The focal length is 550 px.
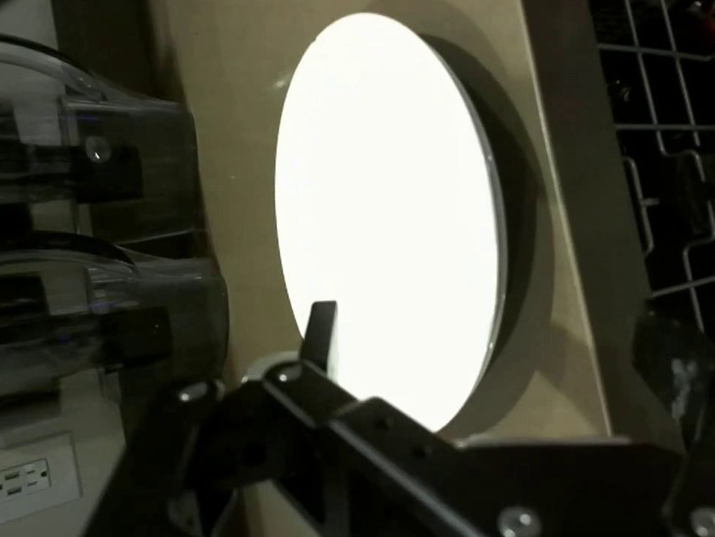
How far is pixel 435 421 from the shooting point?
0.760 ft

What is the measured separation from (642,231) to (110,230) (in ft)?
1.765

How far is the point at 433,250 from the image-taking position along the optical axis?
0.235 metres

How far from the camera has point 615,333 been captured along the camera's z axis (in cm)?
19.3

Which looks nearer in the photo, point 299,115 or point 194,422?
point 194,422

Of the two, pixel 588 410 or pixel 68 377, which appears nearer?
pixel 588 410

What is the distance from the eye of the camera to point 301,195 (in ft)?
1.118

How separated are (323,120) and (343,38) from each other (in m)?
0.054

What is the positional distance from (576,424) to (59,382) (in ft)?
1.683

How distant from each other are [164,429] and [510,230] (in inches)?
6.13

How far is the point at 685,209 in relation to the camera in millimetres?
360

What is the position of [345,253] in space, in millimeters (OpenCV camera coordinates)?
(-6, -9, 311)

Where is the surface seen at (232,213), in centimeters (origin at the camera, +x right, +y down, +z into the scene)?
(-12.0, -5.3, 53.4)

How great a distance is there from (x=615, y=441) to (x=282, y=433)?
6.4 cm

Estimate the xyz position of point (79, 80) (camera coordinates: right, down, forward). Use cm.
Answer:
(-27.4, -18.6, 55.8)

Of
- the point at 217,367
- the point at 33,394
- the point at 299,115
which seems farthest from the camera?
the point at 217,367

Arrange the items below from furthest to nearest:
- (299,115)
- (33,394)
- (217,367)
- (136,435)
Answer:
(217,367) → (33,394) → (299,115) → (136,435)

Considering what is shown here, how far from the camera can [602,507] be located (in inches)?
3.13

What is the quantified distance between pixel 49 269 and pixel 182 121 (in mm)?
207

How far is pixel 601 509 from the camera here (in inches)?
3.12

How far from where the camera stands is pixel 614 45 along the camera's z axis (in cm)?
36.3

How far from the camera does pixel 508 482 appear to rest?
0.245 ft
